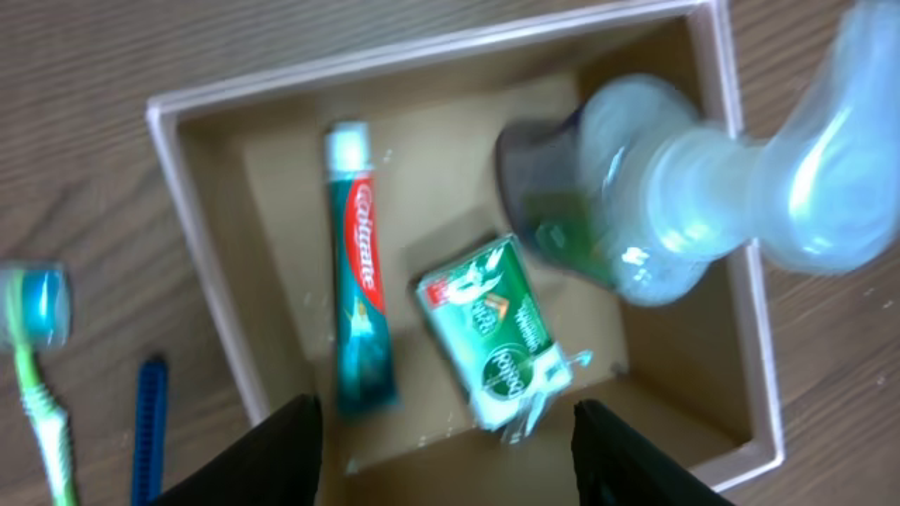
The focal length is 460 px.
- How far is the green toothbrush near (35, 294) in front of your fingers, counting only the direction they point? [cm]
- approximately 11 cm
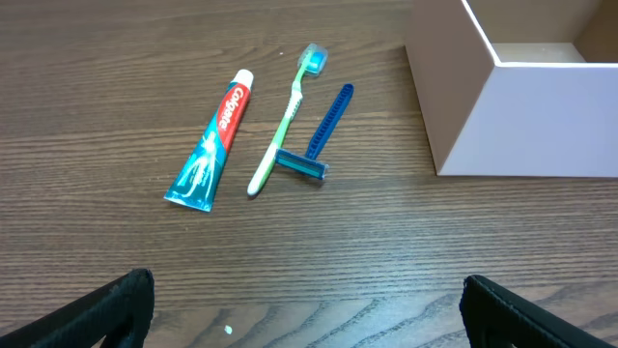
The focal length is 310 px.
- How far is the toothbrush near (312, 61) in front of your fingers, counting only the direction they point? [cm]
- approximately 27 cm
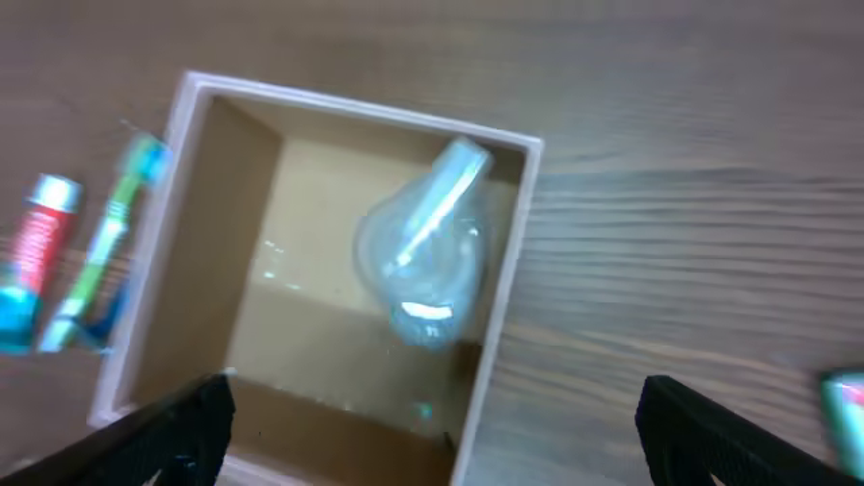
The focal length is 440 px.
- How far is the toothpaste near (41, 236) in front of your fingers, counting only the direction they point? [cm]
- approximately 24 cm
